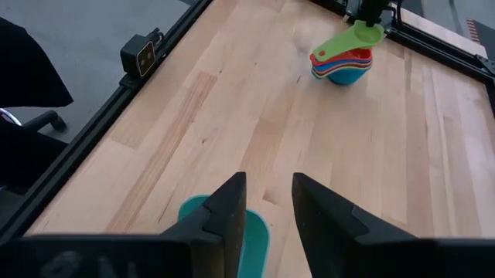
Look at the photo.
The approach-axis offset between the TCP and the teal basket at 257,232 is 14.0 cm.
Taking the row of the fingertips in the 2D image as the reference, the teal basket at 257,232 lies below it.
